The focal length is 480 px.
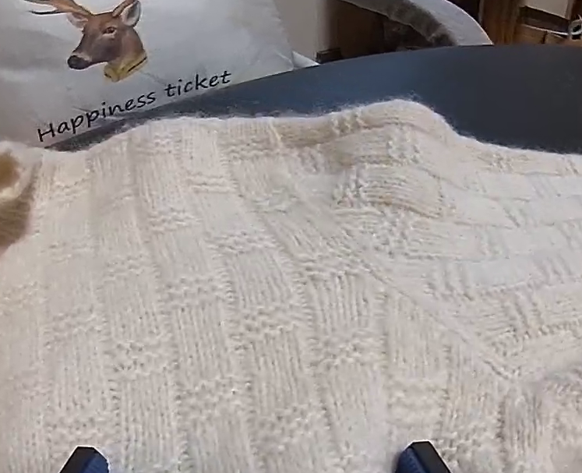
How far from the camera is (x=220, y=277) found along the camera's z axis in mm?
141

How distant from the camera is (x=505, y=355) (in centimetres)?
12.0

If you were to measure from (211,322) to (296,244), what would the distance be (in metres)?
0.040

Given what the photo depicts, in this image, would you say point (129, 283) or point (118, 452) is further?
point (129, 283)

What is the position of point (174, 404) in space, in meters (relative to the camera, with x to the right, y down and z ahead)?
(-0.029, 0.041, 0.109)

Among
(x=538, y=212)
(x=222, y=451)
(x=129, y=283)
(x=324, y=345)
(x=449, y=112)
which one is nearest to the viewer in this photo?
(x=222, y=451)

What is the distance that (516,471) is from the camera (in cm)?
9.4

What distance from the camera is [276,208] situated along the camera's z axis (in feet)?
0.549

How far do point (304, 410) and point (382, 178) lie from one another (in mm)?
97

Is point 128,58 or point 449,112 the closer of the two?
point 449,112

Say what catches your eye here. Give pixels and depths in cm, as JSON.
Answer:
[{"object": "deer cushion", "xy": [108, 19], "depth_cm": 53.3}, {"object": "cream knitted sweater", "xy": [224, 308], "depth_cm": 13.2}]

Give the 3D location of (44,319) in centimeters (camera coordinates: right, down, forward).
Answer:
(-7.7, 2.3, 13.2)

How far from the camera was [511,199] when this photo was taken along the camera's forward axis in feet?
0.593

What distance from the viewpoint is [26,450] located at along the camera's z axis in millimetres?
98

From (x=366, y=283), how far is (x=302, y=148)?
7.5 cm

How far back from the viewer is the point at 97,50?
537mm

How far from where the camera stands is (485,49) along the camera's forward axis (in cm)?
34.5

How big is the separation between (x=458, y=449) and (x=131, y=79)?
591mm
